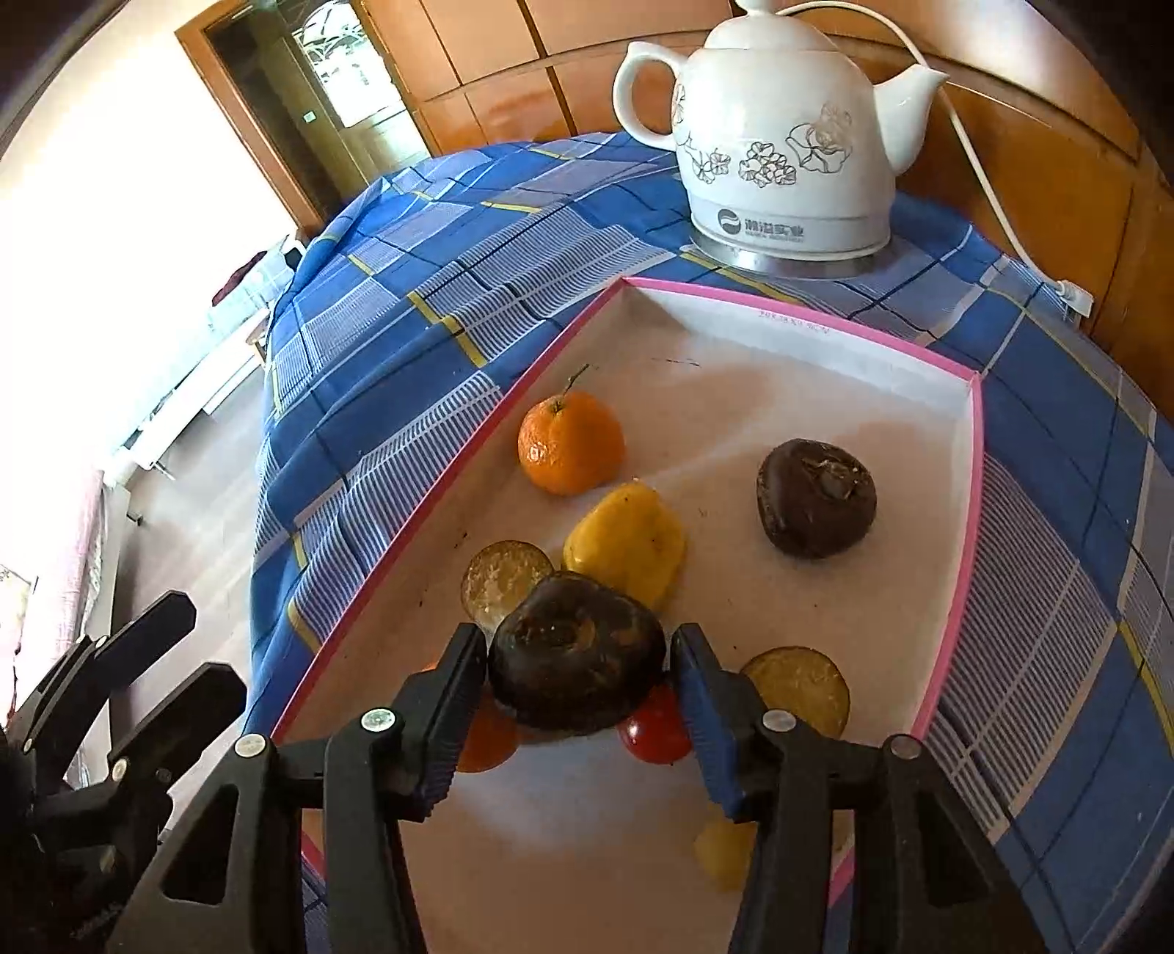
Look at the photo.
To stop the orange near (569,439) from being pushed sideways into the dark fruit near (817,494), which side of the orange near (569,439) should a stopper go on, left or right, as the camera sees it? Right
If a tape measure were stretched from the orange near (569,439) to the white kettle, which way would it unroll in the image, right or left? Right
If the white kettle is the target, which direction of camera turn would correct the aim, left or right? Right
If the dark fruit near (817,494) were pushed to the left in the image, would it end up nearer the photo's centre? Yes
